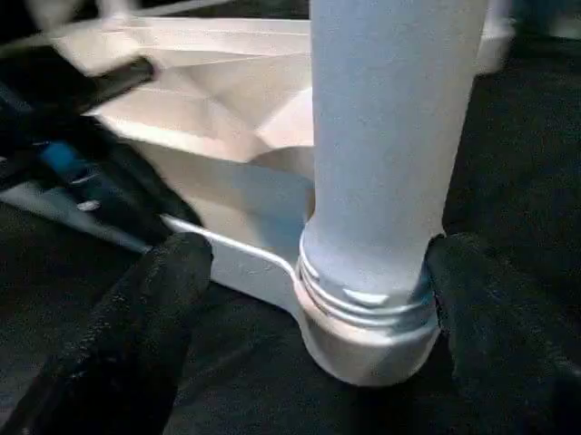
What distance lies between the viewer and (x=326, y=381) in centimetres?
14.1

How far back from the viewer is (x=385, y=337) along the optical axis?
4.30 inches

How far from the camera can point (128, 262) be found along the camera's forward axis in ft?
0.686

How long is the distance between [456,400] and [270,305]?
0.087m

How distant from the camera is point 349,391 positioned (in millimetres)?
138

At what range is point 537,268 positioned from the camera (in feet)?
0.594

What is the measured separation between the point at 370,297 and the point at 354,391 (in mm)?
55

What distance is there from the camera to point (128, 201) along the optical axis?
0.185 metres

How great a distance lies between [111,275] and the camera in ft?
0.659

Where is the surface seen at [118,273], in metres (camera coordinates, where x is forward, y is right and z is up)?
(0.202, -0.098, -0.030)

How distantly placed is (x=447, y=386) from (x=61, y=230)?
0.246 metres

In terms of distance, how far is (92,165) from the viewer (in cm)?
18.3

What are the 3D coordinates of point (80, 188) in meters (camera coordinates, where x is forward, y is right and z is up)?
(0.194, -0.115, 0.018)

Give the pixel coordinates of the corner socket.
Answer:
(364, 344)

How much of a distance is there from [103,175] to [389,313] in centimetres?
15.6
